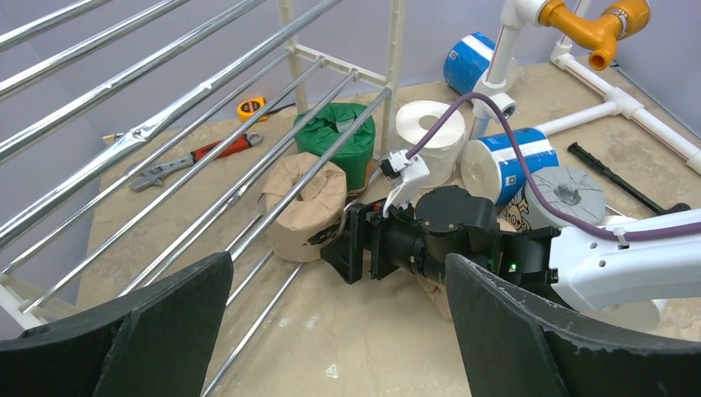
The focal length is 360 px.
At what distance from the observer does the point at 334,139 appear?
1.574 feet

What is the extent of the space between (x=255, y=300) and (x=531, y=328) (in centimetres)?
48.2

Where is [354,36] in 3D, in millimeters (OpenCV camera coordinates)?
(-2, -313, 682)

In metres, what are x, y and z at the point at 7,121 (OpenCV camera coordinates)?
(-0.482, -0.108, 0.490)

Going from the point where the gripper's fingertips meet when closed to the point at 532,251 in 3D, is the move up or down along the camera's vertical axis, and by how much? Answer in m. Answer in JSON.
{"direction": "down", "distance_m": 0.023}

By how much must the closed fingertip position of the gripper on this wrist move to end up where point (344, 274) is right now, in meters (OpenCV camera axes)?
(-0.006, 0.069, 0.302)

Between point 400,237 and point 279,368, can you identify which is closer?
point 400,237

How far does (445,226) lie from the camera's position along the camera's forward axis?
1.013ft

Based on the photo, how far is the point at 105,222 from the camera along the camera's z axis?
589mm

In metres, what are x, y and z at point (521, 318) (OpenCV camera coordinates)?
(0.038, 0.027, 0.081)

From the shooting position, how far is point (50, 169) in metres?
0.557

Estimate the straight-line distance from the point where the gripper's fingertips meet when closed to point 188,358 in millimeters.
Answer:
64

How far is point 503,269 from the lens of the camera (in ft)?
1.122

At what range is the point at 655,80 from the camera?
0.800 meters

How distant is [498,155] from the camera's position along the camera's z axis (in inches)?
20.32

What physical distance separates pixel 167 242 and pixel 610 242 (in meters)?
0.579

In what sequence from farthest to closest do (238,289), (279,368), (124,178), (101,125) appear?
(101,125), (238,289), (279,368), (124,178)

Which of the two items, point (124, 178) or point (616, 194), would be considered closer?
point (124, 178)

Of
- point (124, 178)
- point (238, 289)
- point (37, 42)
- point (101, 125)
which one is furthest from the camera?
point (101, 125)

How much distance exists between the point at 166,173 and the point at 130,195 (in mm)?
71

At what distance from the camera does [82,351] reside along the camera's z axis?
67 millimetres

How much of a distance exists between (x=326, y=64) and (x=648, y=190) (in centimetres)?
58.3

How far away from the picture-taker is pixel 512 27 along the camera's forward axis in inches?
16.92

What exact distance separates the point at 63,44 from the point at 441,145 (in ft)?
2.040

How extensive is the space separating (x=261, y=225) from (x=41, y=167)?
0.434 meters

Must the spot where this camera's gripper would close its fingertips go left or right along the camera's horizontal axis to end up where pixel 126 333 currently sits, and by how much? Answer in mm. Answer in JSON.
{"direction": "left", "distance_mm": 44}

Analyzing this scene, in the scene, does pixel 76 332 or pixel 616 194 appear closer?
pixel 76 332
